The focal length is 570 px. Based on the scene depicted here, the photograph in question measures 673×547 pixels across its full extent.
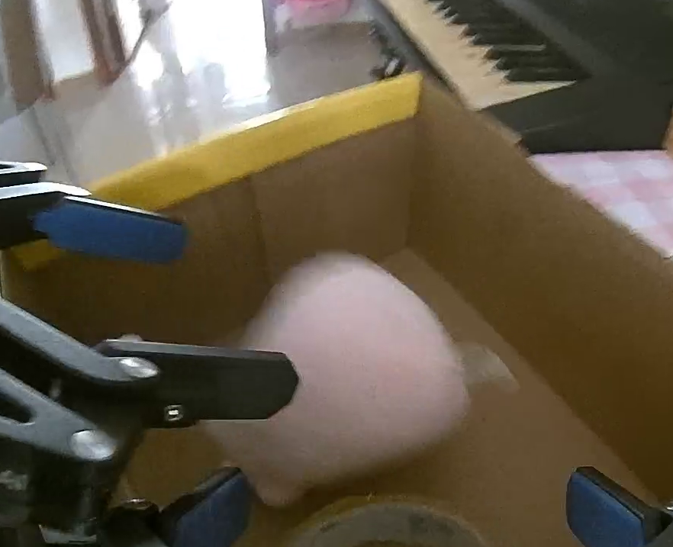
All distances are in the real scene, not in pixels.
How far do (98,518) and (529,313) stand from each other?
8.71 inches

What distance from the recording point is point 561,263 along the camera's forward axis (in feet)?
0.73

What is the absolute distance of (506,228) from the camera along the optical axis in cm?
24.9

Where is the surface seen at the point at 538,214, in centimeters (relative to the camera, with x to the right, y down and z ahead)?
(8.3, -2.6, 22.7)

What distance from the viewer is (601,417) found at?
0.769 ft

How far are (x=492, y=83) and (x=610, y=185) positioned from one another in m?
0.16

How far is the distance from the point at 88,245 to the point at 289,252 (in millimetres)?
138

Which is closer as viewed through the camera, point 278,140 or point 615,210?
point 278,140

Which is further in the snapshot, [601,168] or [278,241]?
[601,168]

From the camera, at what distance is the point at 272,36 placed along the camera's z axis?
7.824 ft

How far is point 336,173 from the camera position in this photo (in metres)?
0.28

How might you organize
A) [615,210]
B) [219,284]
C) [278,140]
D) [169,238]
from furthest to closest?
[615,210] → [219,284] → [278,140] → [169,238]

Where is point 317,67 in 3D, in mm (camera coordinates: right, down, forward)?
(-93, -860, 2277)

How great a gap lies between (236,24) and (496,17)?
2261 mm

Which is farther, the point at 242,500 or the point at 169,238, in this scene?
the point at 169,238

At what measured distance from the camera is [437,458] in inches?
9.88

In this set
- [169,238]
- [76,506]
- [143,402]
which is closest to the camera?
[76,506]

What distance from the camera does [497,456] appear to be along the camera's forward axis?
0.25 meters

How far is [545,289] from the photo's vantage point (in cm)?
23.9

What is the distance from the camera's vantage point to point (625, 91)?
438 mm

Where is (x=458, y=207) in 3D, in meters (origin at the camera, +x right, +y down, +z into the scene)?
(0.061, -0.034, 0.282)

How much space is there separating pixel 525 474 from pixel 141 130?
6.869 feet

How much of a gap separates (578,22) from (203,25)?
252.8cm
